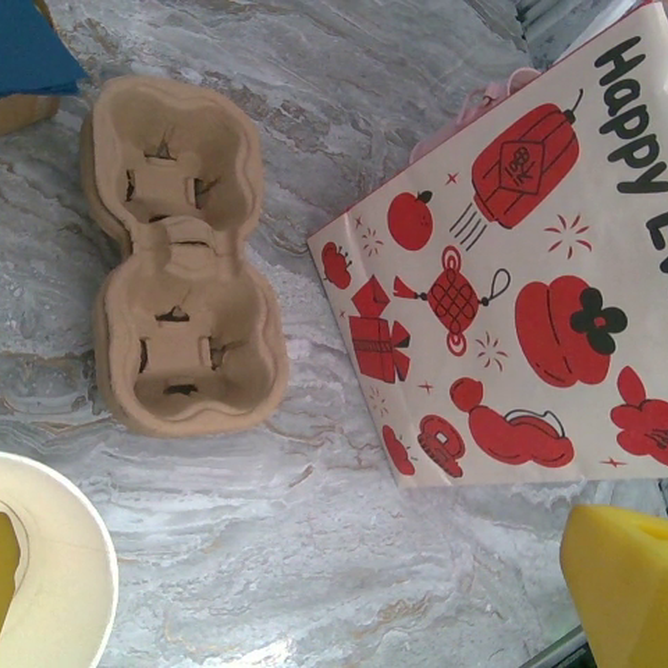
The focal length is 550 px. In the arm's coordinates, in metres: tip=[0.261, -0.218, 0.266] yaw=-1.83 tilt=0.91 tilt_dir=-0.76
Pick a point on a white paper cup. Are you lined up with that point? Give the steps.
White paper cup: pixel (73, 550)
Where the gripper would land, going straight down: (49, 522)
Error right in the picture ≈ -0.007 m (measured in the arm's xy plane; from this camera angle, the point appears right of the landing spot)
Error up in the picture ≈ -0.009 m
Picture right, in the arm's axes = (cos(yaw), sin(yaw)) = (cos(-1.83), sin(-1.83)) = (-0.256, -0.967)
Picture up, in the arm's axes = (-sin(yaw), cos(yaw)) = (0.967, -0.256)
Move = error right × picture right + error up × picture up = -0.007 × (-0.256, -0.967) + (-0.009) × (0.967, -0.256) = (-0.007, 0.009) m
New position = tip + move = (0.261, -0.218) + (-0.007, 0.009) = (0.254, -0.209) m
Distance to move = √((-0.007)² + 0.009²) = 0.011 m
Lined up (within 0.02 m)? 0.011 < 0.02, so yes
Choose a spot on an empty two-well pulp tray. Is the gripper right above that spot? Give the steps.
Empty two-well pulp tray: pixel (185, 272)
Where the gripper would land, going straight down: (49, 522)
Error right in the picture ≈ 0.049 m
Error up in the picture ≈ 0.136 m
Picture right, in the arm's axes = (cos(yaw), sin(yaw)) = (cos(-1.83), sin(-1.83)) = (-0.256, -0.967)
Picture up, in the arm's axes = (-sin(yaw), cos(yaw)) = (0.967, -0.256)
Move = error right × picture right + error up × picture up = 0.049 × (-0.256, -0.967) + 0.136 × (0.967, -0.256) = (0.119, -0.082) m
New position = tip + move = (0.261, -0.218) + (0.119, -0.082) = (0.380, -0.300) m
Distance to move = √(0.119² + (-0.082)²) = 0.145 m
Lined up (within 0.02 m)? 0.145 ≥ 0.02, so no
